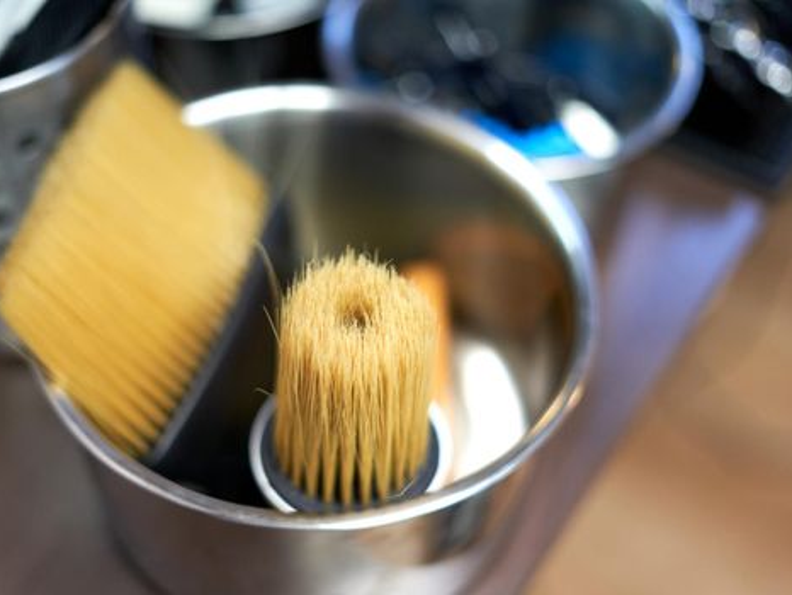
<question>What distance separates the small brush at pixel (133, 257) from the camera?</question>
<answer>15.3 inches</answer>
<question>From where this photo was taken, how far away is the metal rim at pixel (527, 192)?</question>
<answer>16.5 inches</answer>
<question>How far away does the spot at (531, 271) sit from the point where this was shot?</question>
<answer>17.1 inches</answer>
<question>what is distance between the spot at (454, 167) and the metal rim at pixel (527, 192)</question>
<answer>1.0 inches</answer>
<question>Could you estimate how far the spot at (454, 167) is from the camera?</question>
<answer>17.2 inches</answer>
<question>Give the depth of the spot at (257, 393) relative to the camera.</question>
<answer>15.3 inches</answer>
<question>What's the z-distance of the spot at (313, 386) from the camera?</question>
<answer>13.5 inches</answer>
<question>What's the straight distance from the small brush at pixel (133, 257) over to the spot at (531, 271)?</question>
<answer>4.1 inches</answer>
